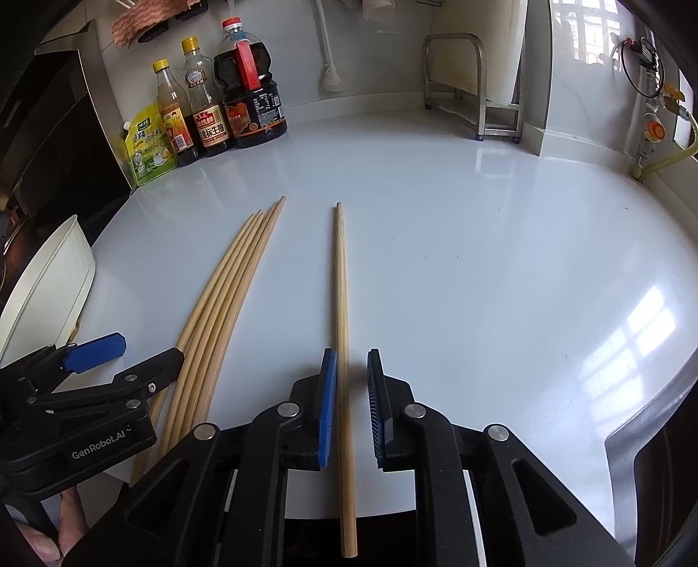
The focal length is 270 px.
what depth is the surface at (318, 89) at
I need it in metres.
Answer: Around 0.407 metres
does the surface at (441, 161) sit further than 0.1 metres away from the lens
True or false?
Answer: True
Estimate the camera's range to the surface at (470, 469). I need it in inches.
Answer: Around 2.5 inches
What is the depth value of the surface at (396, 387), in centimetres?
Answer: Around 9.2 centimetres
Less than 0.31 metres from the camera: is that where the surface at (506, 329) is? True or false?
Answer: True
